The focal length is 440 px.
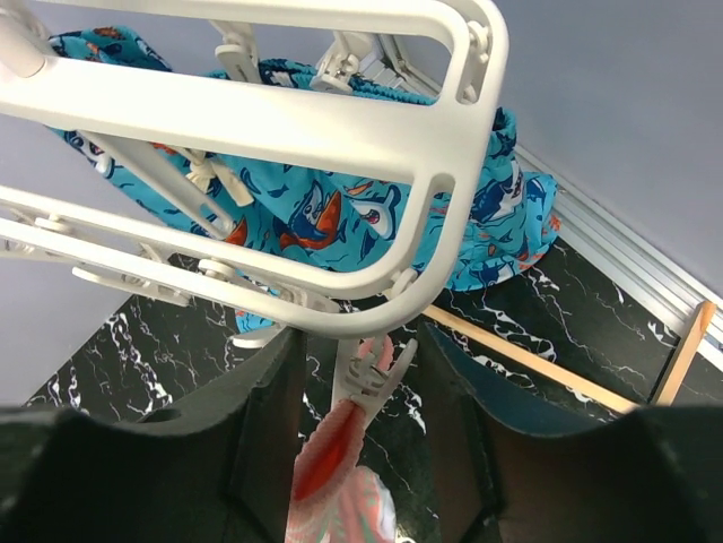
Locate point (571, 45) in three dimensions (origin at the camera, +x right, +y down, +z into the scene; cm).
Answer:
(17.5, -19.6, 37.3)

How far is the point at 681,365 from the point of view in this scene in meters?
0.445

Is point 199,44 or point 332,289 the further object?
point 199,44

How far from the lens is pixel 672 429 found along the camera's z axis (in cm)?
3.3

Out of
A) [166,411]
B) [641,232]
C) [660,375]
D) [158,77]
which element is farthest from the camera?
[641,232]

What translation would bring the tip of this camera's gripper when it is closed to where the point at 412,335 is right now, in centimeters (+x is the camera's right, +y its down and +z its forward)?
(6.2, 5.7, 42.2)

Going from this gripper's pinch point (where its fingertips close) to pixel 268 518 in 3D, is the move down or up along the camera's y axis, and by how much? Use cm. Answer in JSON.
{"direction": "down", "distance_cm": 3.0}

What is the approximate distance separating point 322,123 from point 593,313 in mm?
467

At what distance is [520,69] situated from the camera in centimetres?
45.6

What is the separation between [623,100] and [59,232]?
16.43 inches

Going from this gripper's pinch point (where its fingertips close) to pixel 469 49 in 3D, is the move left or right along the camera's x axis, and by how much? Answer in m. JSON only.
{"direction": "right", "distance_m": 0.035}

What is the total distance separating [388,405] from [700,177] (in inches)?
15.92

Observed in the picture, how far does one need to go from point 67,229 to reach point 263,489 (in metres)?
0.129

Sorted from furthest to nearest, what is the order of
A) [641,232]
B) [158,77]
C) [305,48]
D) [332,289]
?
[305,48], [641,232], [158,77], [332,289]

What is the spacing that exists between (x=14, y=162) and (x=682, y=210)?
71.9 centimetres

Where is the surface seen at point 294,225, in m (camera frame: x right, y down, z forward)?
(-0.060, -0.042, 0.368)

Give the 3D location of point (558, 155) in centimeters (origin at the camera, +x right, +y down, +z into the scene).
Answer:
(23.1, -14.4, 52.6)

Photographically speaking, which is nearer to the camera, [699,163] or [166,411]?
[166,411]

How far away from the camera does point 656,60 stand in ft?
1.039

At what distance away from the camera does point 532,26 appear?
0.391m

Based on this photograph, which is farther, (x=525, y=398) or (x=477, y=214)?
(x=477, y=214)

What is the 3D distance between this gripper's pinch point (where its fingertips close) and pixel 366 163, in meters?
0.056

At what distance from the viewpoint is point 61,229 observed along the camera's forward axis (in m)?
0.159

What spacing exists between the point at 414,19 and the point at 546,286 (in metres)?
0.443

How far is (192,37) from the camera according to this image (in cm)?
51.7

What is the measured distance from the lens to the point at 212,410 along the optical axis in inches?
3.06

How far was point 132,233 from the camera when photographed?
151mm
